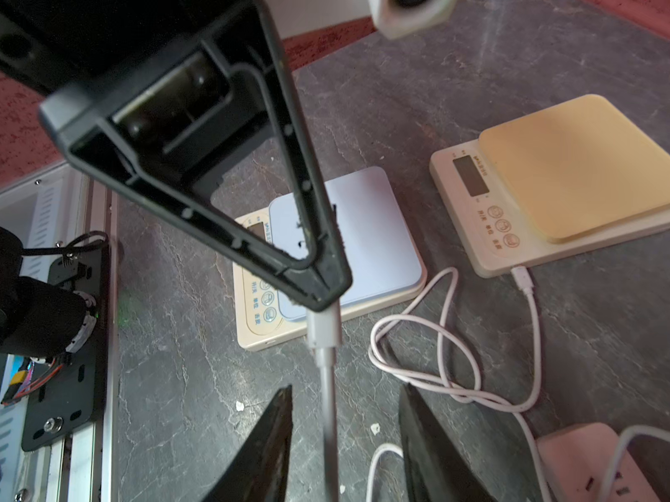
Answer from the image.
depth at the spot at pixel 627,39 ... 340 mm.
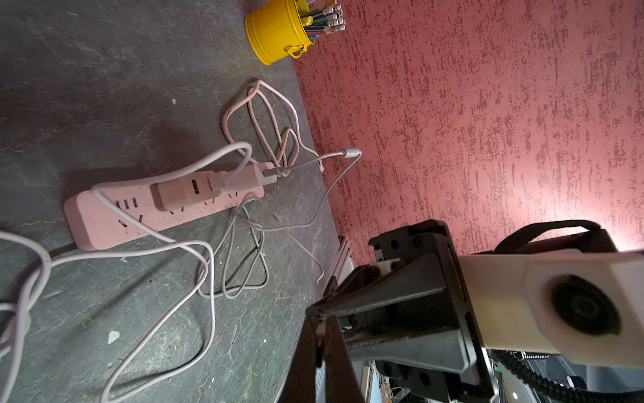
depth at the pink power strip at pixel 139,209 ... 201 mm.
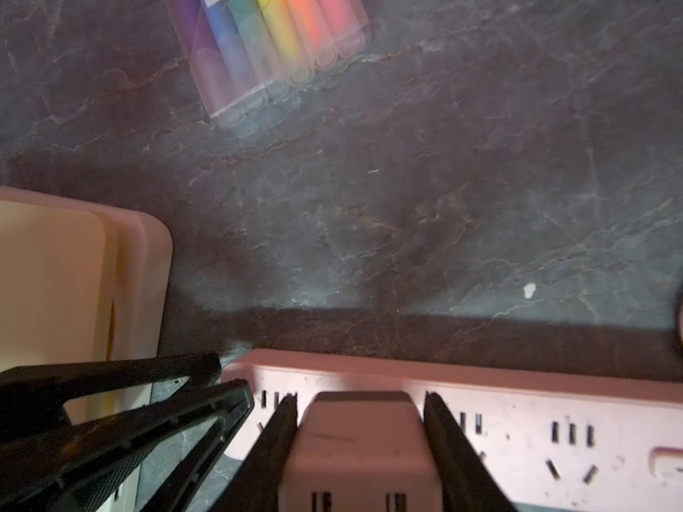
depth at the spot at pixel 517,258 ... 142 mm.
